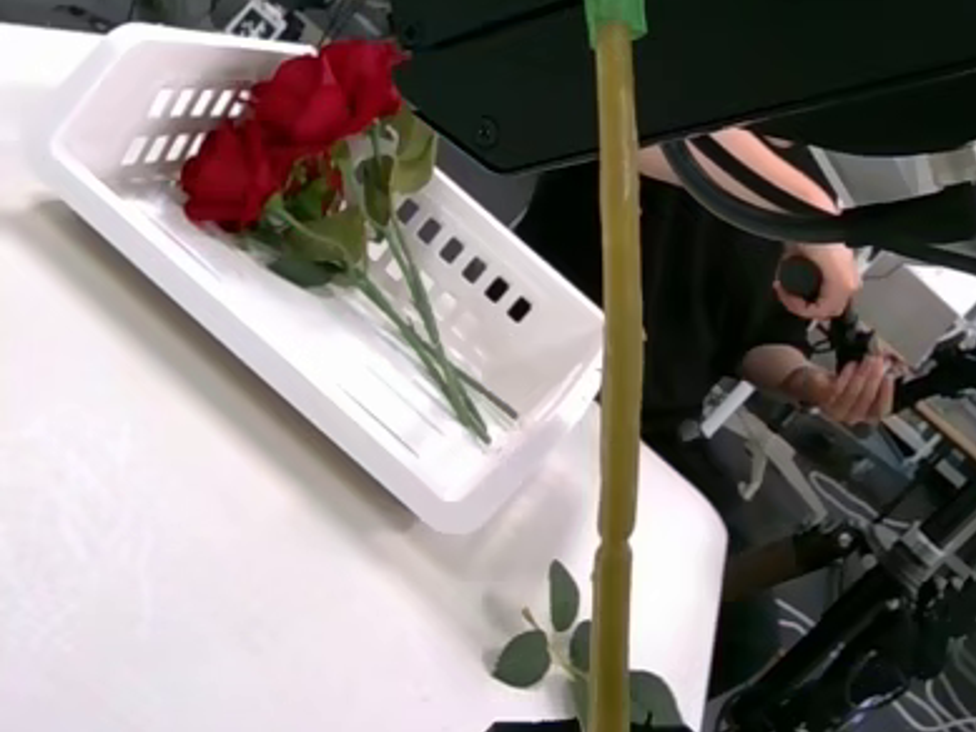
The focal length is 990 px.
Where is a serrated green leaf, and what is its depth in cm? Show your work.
Location: (528, 658)
Edges: (511, 686), (538, 632)
Span in the image = sqrt((538 - 511)^2 + (686 - 632)^2) = 60 px
Actual span: about 3.5 cm
Depth = focal length * actual span / span in the image = 990 * 3.5 / 60 = 57.8 cm
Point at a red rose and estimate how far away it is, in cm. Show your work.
Location: (232, 179)
Edges: (196, 222), (265, 136)
Span in the image = sqrt((265 - 196)^2 + (222 - 136)^2) = 110 px
Actual span: about 7.7 cm
Depth = focal length * actual span / span in the image = 990 * 7.7 / 110 = 69.3 cm
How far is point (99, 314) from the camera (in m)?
0.55
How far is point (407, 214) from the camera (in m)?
0.82
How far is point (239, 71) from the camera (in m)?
0.72
